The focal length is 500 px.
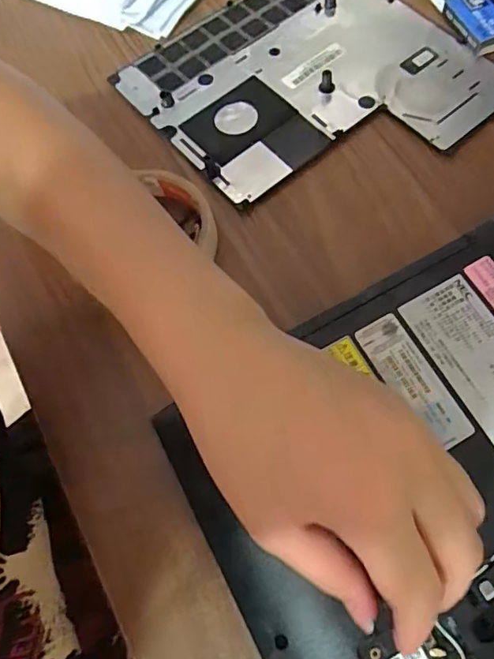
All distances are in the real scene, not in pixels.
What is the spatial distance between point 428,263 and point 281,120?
0.16 metres

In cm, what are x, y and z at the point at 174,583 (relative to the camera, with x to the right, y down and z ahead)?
(-3.3, 12.4, 25.3)

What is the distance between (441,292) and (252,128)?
181mm

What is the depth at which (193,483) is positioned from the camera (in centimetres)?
24.8

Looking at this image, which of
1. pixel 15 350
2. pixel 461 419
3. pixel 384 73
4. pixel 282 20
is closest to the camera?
pixel 461 419

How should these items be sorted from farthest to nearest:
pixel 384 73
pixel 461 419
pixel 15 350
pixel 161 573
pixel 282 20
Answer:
1. pixel 282 20
2. pixel 384 73
3. pixel 15 350
4. pixel 161 573
5. pixel 461 419

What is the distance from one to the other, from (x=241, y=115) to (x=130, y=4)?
0.471 ft

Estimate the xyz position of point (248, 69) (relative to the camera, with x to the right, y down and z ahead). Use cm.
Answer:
(0.4, -18.9, 36.6)

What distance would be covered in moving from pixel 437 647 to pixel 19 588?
0.582 ft

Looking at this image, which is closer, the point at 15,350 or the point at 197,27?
the point at 15,350

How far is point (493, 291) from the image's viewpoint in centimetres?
24.3

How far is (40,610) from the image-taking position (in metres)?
0.23

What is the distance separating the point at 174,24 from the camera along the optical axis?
1.317 feet

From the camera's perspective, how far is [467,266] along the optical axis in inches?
9.81

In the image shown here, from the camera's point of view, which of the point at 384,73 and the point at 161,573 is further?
the point at 384,73

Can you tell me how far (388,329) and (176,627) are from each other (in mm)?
175

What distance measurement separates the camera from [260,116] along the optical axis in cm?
34.8

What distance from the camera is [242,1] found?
391 mm

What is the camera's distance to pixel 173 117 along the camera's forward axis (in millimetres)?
357

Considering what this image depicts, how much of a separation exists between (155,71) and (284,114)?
0.345ft

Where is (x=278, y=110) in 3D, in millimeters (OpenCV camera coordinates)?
(24, -153, 350)

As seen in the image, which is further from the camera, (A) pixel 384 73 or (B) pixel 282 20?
(B) pixel 282 20

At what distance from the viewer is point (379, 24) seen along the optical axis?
1.195 ft
